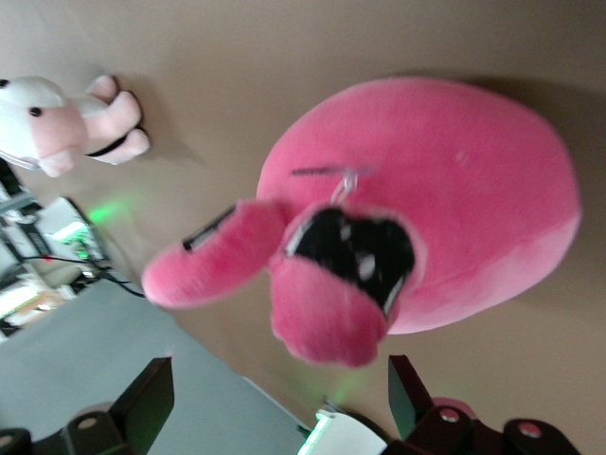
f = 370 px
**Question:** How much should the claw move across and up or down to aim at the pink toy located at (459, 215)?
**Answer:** 8 cm right, 7 cm up

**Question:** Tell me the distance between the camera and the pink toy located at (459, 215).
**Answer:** 16 cm

